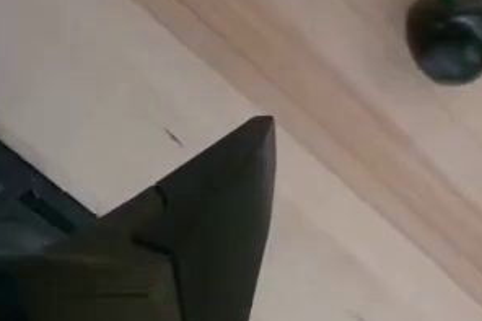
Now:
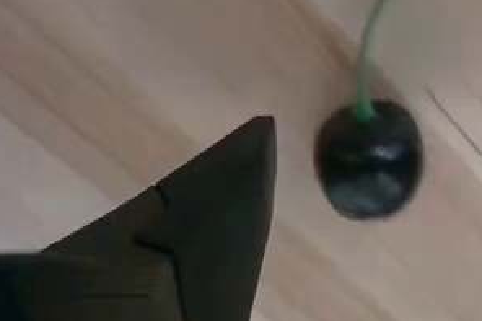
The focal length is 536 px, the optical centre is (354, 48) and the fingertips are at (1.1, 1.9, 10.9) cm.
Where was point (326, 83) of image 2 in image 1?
out of view
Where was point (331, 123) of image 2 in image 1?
[419, 2]
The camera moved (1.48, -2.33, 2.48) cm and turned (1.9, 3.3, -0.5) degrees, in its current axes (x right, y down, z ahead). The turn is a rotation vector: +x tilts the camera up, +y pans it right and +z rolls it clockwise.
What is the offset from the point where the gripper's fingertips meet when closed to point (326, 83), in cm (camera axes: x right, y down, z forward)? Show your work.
Match in image 1: out of view, so can't triangulate
Estimated depth ≈ 12.7 cm
Right of the camera = (x - centre x) * depth / focal length = (326 - 354) * 12.7 / 536 = -0.7 cm
Down from the camera = (y - centre y) * depth / focal length = (83 - 48) * 12.7 / 536 = 0.8 cm
From the fingertips = (right, down, depth) - fingertips = (-0.7, 0.8, 12.7) - (1.1, 1.9, 10.9) = (-1.8, -1.1, 1.8) cm
Would closing now pinch that exact spot? no
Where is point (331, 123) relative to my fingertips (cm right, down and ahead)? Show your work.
Match in image 1: (419, 2)
Lens distortion: small
With the camera's turn undone = (419, 2) rotated by (-1.9, -3.3, 0.5) degrees = (388, 20)
Shift in y = 20 - 123 = -103 px
Pixels from centre = 20 - 48 = -28 px
Depth = (focal length * move down - pixels from centre * move ahead) / shift = (536 * (-2.33) - (-28) * 2.48) / (-103) = (-1248.88 - (-69.44)) / (-103) = -1179.44 / (-103) = 11.5 cm
Right of the camera = (x - centre x) * depth / focal length = (331 - 354) * 11.5 / 536 = -0.5 cm
Down from the camera = (y - centre y) * depth / focal length = (123 - 48) * 11.5 / 536 = 1.6 cm
From the fingertips = (right, down, depth) - fingertips = (-0.5, 1.6, 11.5) - (1.1, 1.9, 10.9) = (-1.6, -0.3, 0.6) cm
Would closing now pinch that exact spot? maybe
